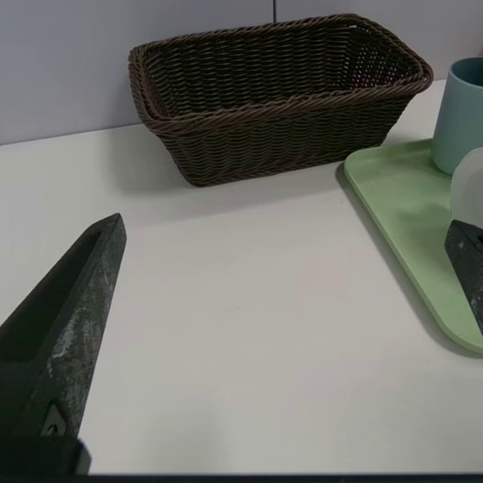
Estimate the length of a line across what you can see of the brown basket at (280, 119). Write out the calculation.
True size: about 28.8 cm
Edge pixels: (141, 119), (430, 70)
Apparent size = sqrt((430 - 141)^2 + (119 - 70)^2) = 293 px
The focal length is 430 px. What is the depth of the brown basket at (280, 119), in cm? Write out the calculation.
Depth = focal length * true size / apparent size = 430 * 28.8 / 293 = 42.3 cm
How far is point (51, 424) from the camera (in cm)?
7.5
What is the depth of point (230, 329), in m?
0.342
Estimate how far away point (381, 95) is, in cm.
40.3
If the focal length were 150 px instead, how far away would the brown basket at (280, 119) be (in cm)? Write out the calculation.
Depth = focal length * true size / apparent size = 150 * 28.8 / 293 = 14.7 cm
